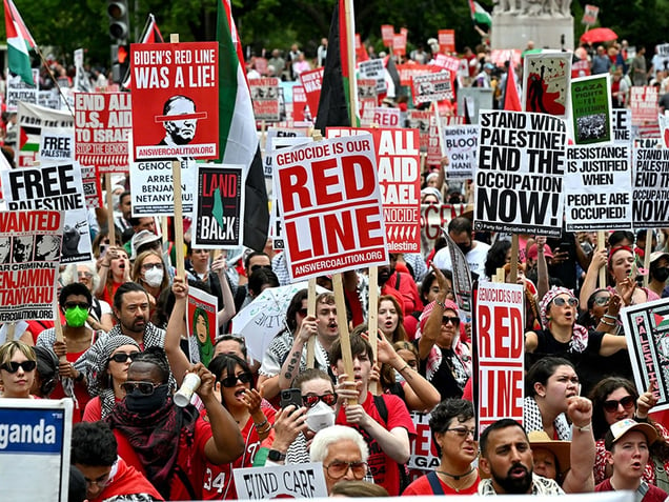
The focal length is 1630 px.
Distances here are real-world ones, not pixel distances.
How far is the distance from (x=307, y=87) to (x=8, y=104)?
9970 mm

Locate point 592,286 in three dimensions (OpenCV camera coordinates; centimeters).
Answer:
(199, 28, 1263)

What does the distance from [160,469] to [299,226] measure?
160 cm

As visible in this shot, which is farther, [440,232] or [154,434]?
[440,232]

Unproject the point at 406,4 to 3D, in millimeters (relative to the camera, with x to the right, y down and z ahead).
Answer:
(2546, -8698, 57685)

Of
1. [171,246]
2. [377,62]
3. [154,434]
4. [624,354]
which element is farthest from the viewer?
[377,62]

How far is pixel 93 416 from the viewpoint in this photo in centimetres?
816

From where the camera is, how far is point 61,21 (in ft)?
196

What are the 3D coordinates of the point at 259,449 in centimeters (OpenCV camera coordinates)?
(-35, 91, 748)

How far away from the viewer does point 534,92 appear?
12.9 meters

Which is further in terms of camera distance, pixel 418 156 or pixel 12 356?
pixel 418 156

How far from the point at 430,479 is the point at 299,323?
9.95 ft

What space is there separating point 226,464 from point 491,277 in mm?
5826

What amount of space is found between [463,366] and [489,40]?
36.5 metres

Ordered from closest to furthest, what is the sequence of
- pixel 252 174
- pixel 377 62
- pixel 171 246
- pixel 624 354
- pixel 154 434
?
1. pixel 154 434
2. pixel 624 354
3. pixel 252 174
4. pixel 171 246
5. pixel 377 62

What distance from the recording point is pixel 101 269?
13216 mm

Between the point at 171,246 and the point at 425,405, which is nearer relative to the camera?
the point at 425,405

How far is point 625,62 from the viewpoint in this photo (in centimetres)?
4234

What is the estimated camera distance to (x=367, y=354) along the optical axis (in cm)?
848

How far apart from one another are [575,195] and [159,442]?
6.87 m

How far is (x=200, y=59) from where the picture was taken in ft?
38.0

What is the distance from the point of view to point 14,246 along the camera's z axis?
390 inches

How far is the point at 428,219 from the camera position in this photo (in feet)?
59.0
